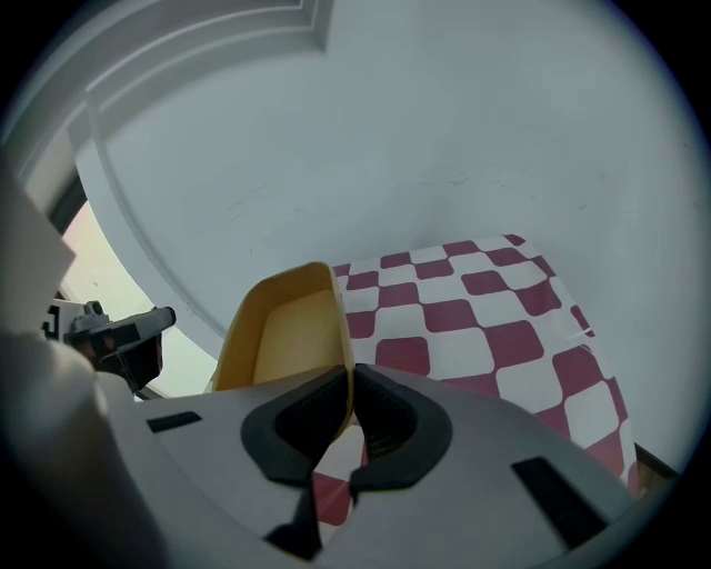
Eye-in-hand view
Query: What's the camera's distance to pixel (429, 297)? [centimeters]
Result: 31.1 centimeters
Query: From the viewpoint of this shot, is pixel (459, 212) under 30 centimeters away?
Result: no
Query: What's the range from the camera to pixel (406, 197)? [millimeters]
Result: 587 millimeters
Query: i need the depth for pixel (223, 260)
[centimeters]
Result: 50.8 centimeters
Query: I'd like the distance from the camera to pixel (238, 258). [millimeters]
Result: 533 millimeters
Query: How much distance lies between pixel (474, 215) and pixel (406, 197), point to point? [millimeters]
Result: 259 millimeters
